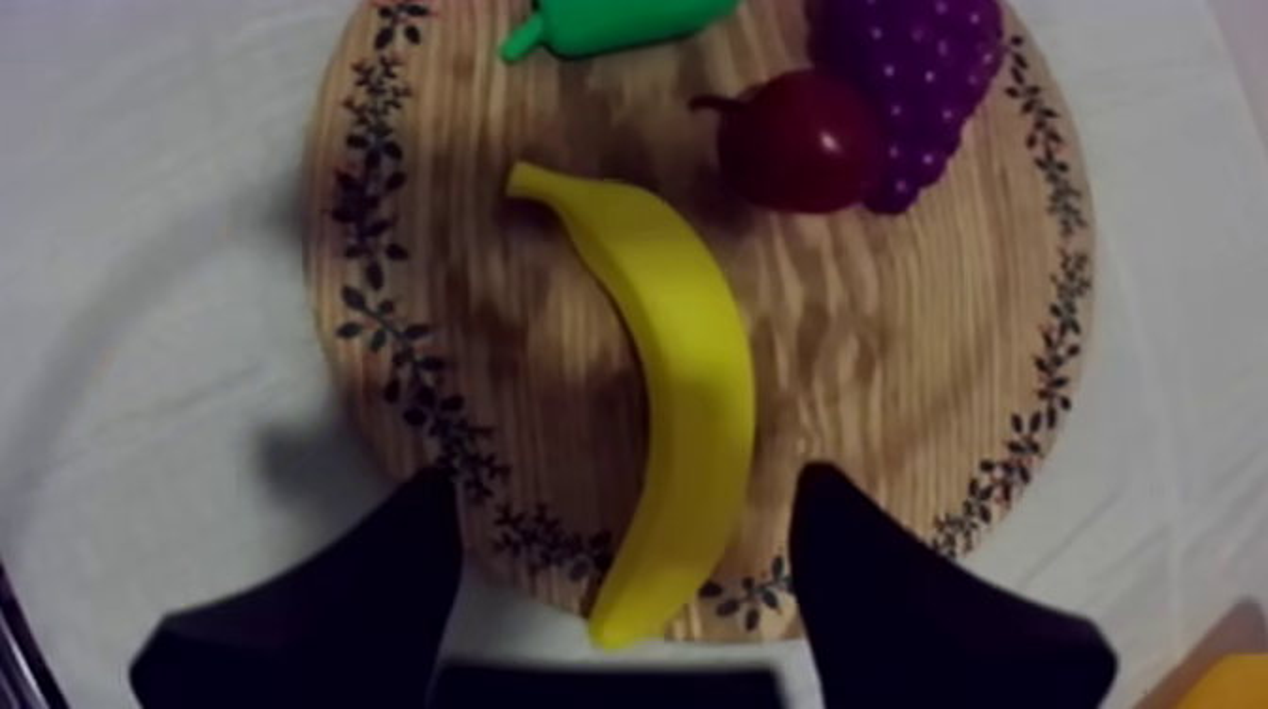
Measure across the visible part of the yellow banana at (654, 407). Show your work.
Actual size ≈ 12.5 cm
Edges: (613, 182), (690, 601)
Size in pixels = sqrt((690 - 613)^2 + (601 - 182)^2) = 426 px
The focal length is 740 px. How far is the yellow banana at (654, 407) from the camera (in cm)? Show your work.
Depth = focal length * actual size / size in pixels = 740 * 12.5 / 426 = 21.7 cm
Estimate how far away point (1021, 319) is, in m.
0.264
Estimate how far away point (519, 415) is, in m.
0.221
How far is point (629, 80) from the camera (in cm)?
23.5
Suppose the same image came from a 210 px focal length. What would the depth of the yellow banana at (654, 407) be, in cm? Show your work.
Depth = focal length * actual size / size in pixels = 210 * 12.5 / 426 = 6.2 cm
